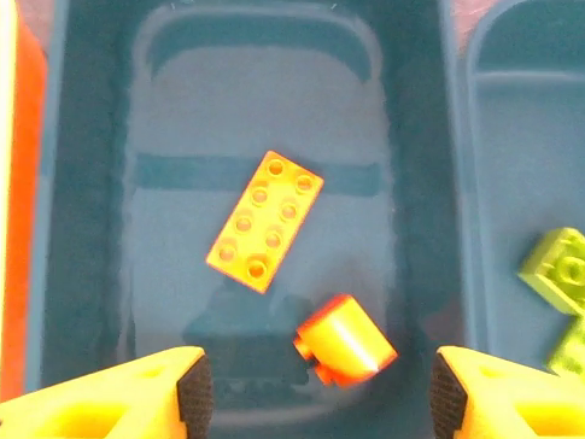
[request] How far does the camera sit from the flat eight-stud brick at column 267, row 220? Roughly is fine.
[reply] ~9in
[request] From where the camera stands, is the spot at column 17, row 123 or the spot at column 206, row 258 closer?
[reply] The spot at column 17, row 123
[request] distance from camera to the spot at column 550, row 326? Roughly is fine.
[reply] ~10in
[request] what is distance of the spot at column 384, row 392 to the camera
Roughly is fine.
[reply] ~9in
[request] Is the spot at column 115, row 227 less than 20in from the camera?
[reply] Yes
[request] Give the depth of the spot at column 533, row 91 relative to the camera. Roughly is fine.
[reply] ~10in
